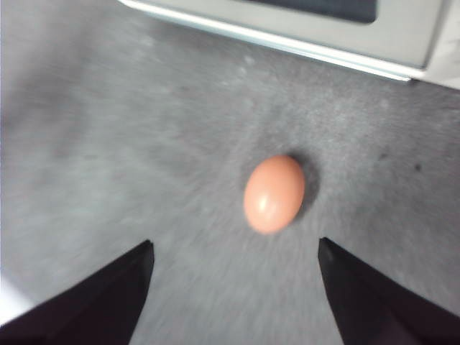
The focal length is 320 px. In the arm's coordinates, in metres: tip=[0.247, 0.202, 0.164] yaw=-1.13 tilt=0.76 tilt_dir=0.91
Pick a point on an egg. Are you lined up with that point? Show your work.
Egg: at (273, 195)
Spot straight below the gripper: (307, 259)
Gap right in the picture ~ -0.014 m
Gap up in the picture ~ 0.043 m
Picture right, in the arm's axes = (cos(yaw), sin(yaw)) = (cos(-1.13), sin(-1.13)) = (0.427, -0.904)
Picture up, in the arm's axes = (-sin(yaw), cos(yaw)) = (0.904, 0.427)
Move = gap right * picture right + gap up * picture up = -0.014 * (0.427, -0.904) + 0.043 * (0.904, 0.427) = (0.033, 0.031) m
Target = tip + move = (0.247, 0.202) + (0.033, 0.031) = (0.280, 0.233) m
Length of the move = sqrt(0.033**2 + 0.031**2) = 0.045 m
Lined up (within 0.02 m)? 0.045 >= 0.02, so no
